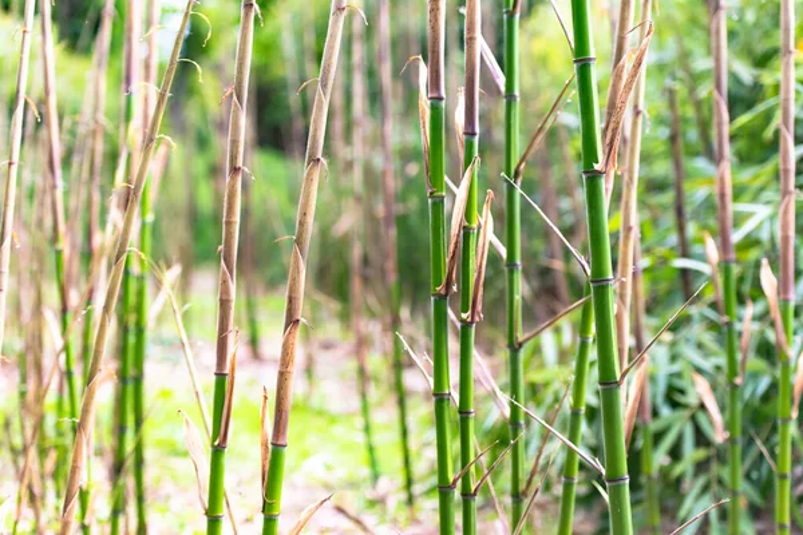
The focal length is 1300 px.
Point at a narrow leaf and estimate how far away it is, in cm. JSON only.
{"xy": [482, 258], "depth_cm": 183.8}
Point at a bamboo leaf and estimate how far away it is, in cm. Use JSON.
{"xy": [621, 107], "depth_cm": 167.6}
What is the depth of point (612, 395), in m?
1.73
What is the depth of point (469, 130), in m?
1.88
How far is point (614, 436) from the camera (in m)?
1.73
